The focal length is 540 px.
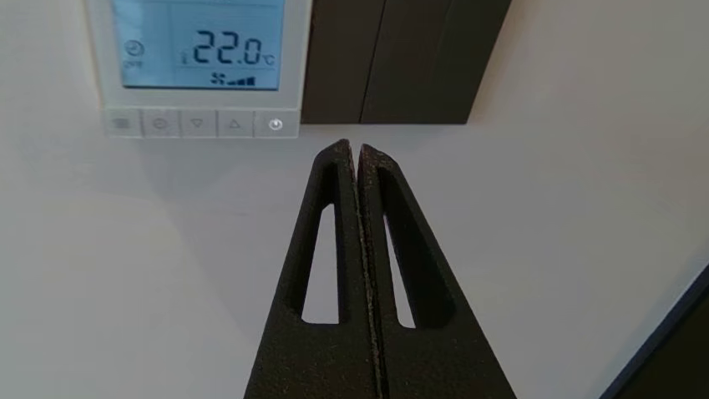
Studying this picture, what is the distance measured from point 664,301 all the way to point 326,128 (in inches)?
13.18

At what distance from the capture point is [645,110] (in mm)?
304

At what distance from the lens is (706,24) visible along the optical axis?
273 millimetres

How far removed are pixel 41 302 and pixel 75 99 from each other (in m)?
0.135

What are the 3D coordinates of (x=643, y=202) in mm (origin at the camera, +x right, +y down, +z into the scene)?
(182, 2, 357)

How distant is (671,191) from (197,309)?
30.6 centimetres

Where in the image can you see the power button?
(275, 124)

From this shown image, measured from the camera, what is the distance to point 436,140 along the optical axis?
11.10 inches

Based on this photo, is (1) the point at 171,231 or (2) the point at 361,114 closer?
(2) the point at 361,114

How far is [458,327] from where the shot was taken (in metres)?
0.085

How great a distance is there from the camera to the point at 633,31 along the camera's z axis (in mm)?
267

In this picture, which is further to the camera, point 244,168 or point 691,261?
point 691,261

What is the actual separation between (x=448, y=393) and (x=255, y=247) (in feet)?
0.795

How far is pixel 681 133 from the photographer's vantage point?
32.1cm

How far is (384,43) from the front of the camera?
0.693ft

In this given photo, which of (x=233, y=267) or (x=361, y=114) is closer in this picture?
(x=361, y=114)

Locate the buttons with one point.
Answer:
(202,122)

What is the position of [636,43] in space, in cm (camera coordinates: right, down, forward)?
(13.7, -7.6, 27.2)

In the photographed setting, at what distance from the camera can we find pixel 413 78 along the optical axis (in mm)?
228

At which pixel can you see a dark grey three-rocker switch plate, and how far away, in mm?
(415, 28), 210 mm
